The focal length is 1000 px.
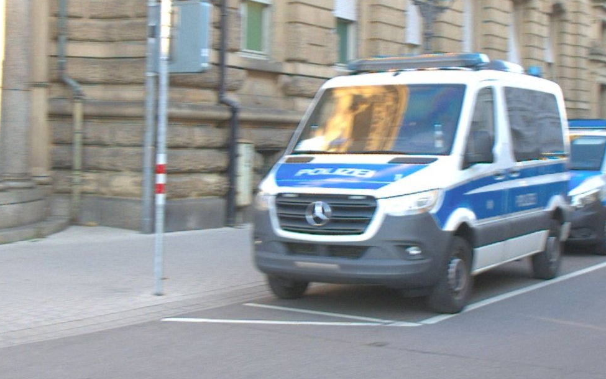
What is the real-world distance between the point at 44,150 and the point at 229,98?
333cm

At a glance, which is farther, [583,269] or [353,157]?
[583,269]

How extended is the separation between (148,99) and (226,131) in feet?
6.23

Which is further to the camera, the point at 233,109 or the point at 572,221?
the point at 233,109

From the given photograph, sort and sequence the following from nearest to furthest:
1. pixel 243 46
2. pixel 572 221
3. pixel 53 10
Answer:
pixel 572 221
pixel 53 10
pixel 243 46

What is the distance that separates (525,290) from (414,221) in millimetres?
2768

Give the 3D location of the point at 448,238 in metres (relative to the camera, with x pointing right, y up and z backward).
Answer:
(1.30, -0.42, -9.13)

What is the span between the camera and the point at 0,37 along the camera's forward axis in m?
13.7

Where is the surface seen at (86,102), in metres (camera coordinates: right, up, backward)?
(-3.57, 1.35, -16.29)

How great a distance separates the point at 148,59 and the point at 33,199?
2.91 metres

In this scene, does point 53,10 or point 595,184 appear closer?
point 595,184

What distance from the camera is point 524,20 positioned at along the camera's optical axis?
3167 cm

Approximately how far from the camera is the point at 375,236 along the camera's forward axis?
8888 mm

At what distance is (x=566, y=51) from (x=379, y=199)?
27.5 meters

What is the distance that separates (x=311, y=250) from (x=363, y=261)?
585 mm

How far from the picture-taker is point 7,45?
14.5 m

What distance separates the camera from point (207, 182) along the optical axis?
655 inches

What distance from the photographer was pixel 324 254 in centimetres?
916

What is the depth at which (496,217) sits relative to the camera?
10205 mm

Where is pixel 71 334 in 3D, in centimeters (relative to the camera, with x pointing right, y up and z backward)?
(-192, -114, -830)

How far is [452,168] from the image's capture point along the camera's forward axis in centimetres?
937

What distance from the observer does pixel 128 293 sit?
10192mm

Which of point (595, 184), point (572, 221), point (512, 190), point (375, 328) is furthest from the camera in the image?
point (595, 184)
